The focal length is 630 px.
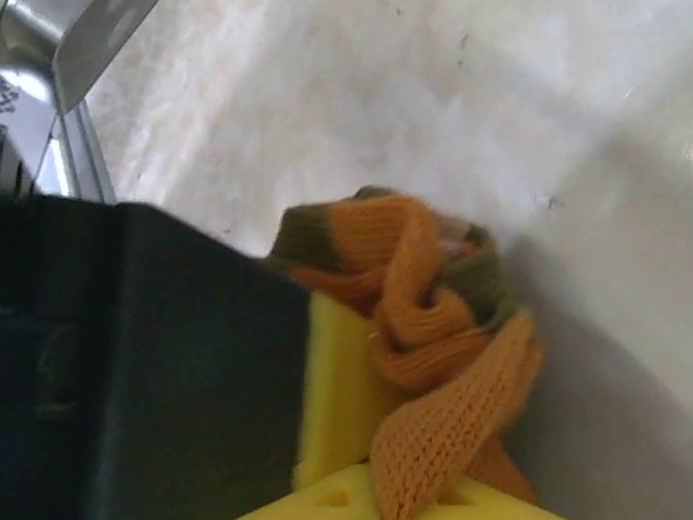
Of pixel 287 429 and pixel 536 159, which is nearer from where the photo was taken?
pixel 287 429

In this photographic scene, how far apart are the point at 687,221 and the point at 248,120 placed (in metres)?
0.199

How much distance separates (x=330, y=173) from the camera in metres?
0.219

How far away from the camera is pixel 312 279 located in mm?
130

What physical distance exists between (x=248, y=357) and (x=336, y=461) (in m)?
0.025

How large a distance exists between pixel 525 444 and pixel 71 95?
0.123 m

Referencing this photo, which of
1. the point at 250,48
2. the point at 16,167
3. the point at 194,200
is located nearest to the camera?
the point at 16,167

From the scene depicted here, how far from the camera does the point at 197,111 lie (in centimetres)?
32.6

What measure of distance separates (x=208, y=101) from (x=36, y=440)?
243 mm

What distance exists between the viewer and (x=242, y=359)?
0.107 meters

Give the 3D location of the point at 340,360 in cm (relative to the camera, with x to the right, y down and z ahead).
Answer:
(-0.1, 1.8, 11.5)

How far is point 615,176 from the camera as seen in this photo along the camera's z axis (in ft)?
0.432

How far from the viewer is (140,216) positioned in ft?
0.335

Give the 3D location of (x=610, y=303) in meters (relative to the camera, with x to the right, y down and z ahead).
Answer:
(0.055, 0.009, 0.128)

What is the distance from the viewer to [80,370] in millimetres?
101

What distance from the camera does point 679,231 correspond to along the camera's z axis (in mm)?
119

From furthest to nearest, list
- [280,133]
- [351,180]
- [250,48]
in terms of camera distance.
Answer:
[250,48] → [280,133] → [351,180]

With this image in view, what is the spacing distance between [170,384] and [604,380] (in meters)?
0.085

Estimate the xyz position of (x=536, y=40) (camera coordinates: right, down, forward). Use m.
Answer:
(0.048, -0.055, 0.155)

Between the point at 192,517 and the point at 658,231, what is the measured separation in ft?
0.331

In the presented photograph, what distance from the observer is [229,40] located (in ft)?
1.011

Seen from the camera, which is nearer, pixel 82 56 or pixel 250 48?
pixel 82 56

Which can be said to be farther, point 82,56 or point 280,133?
point 280,133
